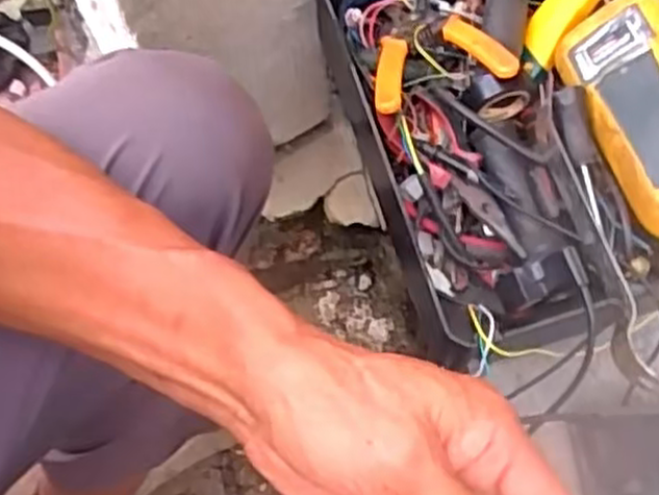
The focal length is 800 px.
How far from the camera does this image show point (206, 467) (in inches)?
31.62

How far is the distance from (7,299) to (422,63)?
37.2 cm

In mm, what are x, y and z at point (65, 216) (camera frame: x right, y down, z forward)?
(-112, -13, 354)

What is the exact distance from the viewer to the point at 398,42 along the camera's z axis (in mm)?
605

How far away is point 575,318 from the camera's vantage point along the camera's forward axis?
50.5 cm

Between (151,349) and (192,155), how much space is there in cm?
11.5

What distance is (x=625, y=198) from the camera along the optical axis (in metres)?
0.541

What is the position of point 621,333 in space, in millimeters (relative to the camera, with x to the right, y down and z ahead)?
(181, 54, 483)

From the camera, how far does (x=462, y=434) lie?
296mm

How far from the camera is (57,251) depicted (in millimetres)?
351

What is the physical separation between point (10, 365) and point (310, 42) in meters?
0.372

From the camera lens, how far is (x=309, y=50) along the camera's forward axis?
698mm

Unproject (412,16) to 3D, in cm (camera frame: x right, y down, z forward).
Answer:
(6.7, -18.3, 63.0)

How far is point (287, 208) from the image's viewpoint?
2.605ft

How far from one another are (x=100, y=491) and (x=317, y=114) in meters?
0.396

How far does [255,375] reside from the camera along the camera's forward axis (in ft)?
1.009
